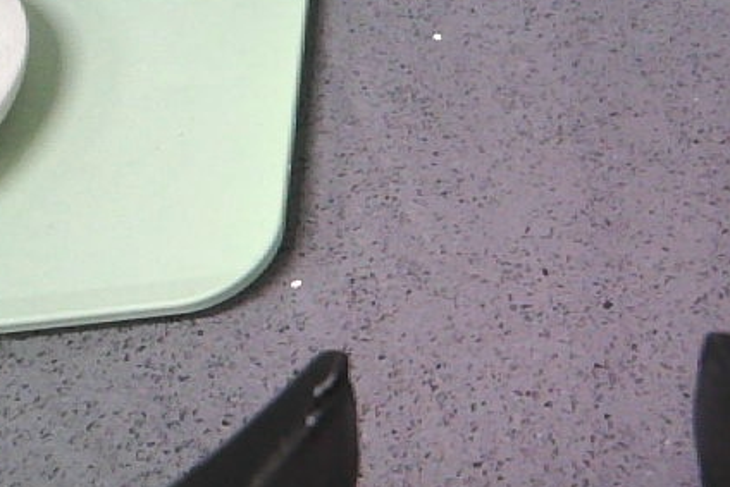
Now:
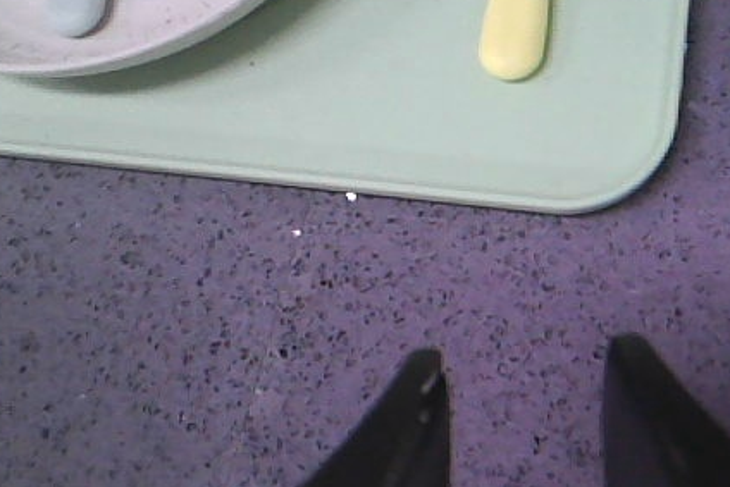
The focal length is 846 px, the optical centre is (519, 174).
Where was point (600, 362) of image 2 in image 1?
[228, 426]
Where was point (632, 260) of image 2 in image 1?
[257, 339]
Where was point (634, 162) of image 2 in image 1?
[251, 260]
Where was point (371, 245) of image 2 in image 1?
[21, 378]
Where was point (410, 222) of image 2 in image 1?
[59, 352]
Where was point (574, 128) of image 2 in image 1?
[206, 248]
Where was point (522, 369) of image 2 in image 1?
[158, 450]
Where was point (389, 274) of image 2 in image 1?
[38, 399]
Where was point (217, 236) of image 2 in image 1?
out of view
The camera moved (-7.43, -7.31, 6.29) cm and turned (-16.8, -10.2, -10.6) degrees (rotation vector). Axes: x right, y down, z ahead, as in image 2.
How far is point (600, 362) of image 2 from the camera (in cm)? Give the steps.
In image 1: (228, 426)
Lens distortion: small
Corrected for the turn = (228, 426) rotated by (16.8, 10.2, 10.6) degrees = (379, 127)
Parallax in y = 127 − 362 = -235 px
Pixels from centre = 127 − 174 = -47 px
Depth = (focal length × move down − pixels from centre × move ahead) / parallax = (846 × (-7.31) − (-47) × 6.29) / (-235) = (-6184.26 − (-295.63)) / (-235) = -5888.63 / (-235) = 25.1 cm
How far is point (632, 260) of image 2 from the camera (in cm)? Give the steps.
In image 1: (257, 339)
Lens distortion: small
Corrected for the turn = (257, 339) rotated by (16.8, 10.2, 10.6) degrees = (414, 53)
Parallax in x = 414 − 632 = -218 px
Pixels from centre = 414 − 519 = -105 px
Depth = (focal length × move right − pixels from centre × move ahead) / parallax = (846 × (-7.43) − (-105) × 6.29) / (-218) = (-6285.78 − (-660.45)) / (-218) = -5625.33 / (-218) = 25.8 cm
